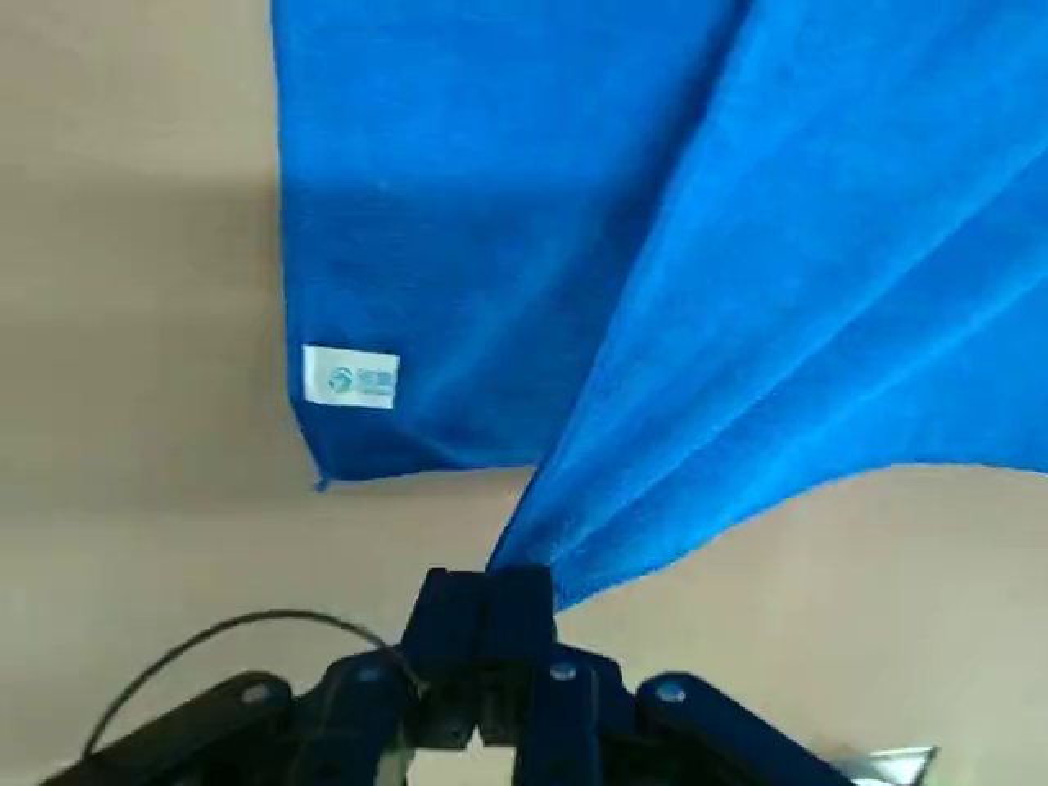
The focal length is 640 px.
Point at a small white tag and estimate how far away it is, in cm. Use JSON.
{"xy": [352, 377], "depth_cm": 23.8}
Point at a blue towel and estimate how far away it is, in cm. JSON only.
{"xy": [654, 246], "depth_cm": 22.9}
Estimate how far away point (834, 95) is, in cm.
22.2
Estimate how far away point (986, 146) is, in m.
0.234
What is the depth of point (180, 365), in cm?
23.2
